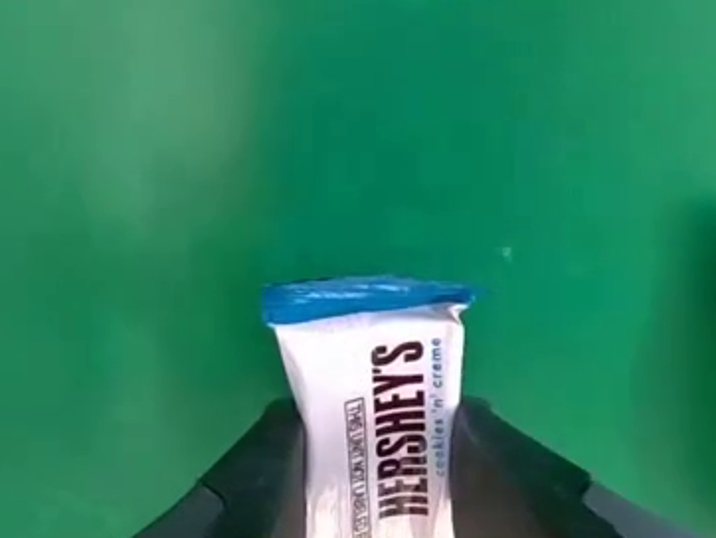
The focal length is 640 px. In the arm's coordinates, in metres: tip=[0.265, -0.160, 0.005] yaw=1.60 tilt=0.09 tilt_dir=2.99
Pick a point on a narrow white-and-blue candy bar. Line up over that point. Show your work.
Narrow white-and-blue candy bar: at (370, 455)
Spot straight below the gripper: (384, 425)
Offset right in the image ≈ -0.003 m
Offset up in the image ≈ 0.000 m
Image right, in the arm's axes = (cos(yaw), sin(yaw)) = (cos(1.60), sin(1.60)) = (-0.029, 1.000)
Image up, in the arm's axes = (-sin(yaw), cos(yaw)) = (-1.000, -0.029)
Move = offset right · image right + offset up · image up = -0.003 · (-0.029, 1.000) + 0.000 · (-1.000, -0.029) = (0.000, -0.003) m
Target = tip + move = (0.265, -0.160) + (0.000, -0.003) = (0.265, -0.163) m
Length of the move = √(0.000² + (-0.003)²) = 0.003 m
Lined up to begin with (within 0.02 m)? 0.003 < 0.02, so yes
